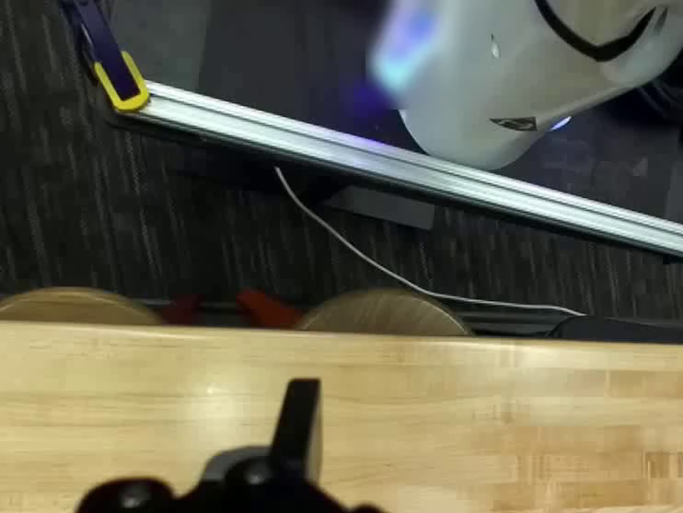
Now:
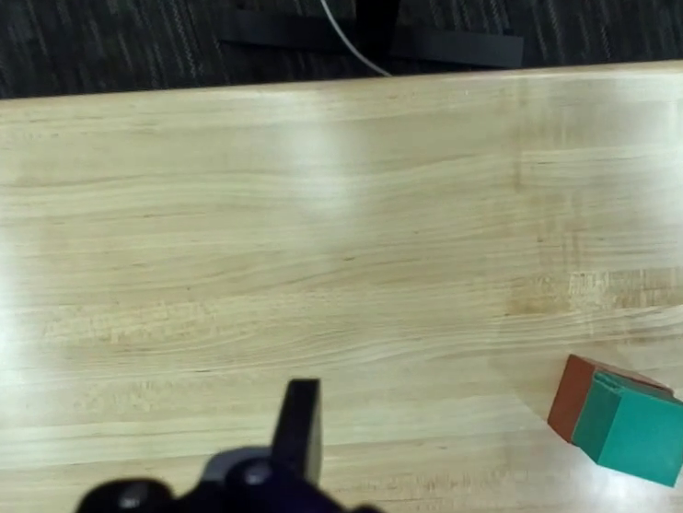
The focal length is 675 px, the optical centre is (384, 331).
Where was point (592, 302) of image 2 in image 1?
[549, 503]
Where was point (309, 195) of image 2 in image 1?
[364, 416]
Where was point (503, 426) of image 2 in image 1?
out of view
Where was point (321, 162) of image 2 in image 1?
[375, 393]
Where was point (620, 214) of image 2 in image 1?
[571, 443]
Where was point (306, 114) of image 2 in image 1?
[368, 358]
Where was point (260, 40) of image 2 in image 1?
[203, 168]
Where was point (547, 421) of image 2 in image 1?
out of view
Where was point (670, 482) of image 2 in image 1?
out of view
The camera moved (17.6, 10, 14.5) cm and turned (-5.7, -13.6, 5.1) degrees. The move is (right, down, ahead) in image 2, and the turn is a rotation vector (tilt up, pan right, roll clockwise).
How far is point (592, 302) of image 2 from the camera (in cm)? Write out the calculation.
In image 1: (549, 503)
Lens distortion: small
Corrected for the turn = (549, 503) rotated by (5.7, 13.6, -5.1) degrees = (741, 422)
Disparity in x = 741 - 592 = 149 px
Pixels from centre = 741 - 384 = 357 px
Depth = (focal length * move right - pixels from centre * move ahead) / disparity = (675 * 17.6 - 357 * 14.5) / 149 = (11880 - 5176.5) / 149 = 6703.5 / 149 = 45.0 cm
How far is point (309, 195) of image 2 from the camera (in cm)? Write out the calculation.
In image 1: (364, 416)
Lens distortion: small
Corrected for the turn = (364, 416) rotated by (5.7, 13.6, -5.1) degrees = (531, 344)
Disparity in x = 531 - 309 = 222 px
Pixels from centre = 531 - 384 = 147 px
Depth = (focal length * move right - pixels from centre * move ahead) / disparity = (675 * 17.6 - 147 * 14.5) / 222 = (11880 - 2131.5) / 222 = 9748.5 / 222 = 43.9 cm
